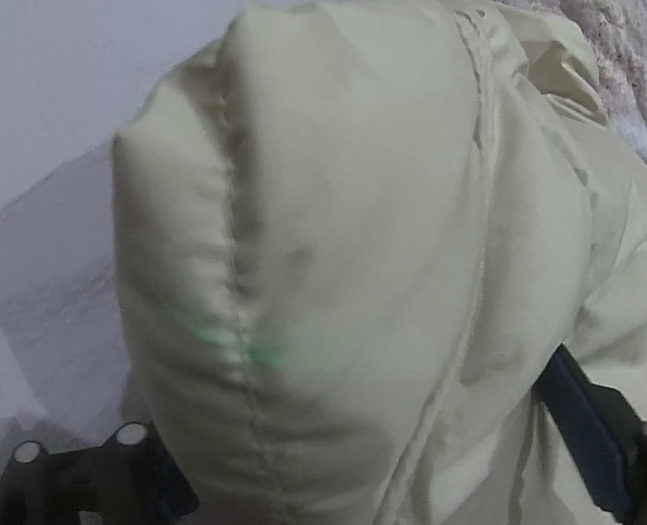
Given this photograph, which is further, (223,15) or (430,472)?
(223,15)

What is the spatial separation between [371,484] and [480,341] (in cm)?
3.6

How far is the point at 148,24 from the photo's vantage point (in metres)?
0.16

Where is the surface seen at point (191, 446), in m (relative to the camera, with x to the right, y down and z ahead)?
(-0.025, 0.033, 0.068)

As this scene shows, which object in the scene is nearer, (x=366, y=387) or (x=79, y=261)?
(x=366, y=387)

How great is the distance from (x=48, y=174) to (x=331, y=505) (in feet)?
0.45

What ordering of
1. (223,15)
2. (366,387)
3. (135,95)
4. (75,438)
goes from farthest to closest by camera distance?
(223,15) → (135,95) → (75,438) → (366,387)

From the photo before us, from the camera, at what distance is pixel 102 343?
11.9 cm

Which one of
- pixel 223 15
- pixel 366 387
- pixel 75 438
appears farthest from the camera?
pixel 223 15

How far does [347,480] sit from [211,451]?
25 millimetres

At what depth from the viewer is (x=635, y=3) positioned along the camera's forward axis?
0.21 meters

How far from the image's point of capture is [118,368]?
119 millimetres

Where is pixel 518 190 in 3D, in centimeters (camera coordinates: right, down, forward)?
(4.2, -1.6, 8.1)

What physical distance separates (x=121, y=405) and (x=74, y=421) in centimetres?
1.7

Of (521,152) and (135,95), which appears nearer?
(521,152)

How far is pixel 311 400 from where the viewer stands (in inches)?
2.40

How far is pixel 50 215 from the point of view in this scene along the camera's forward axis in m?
0.12

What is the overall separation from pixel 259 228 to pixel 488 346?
2.05 inches

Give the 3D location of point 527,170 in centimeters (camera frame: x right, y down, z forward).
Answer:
(4.5, -2.0, 8.2)

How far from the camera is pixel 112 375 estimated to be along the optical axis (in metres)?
0.12

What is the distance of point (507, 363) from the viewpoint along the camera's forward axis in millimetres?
78

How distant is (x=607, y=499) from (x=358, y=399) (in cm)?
6.0

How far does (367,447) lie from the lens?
0.07 m
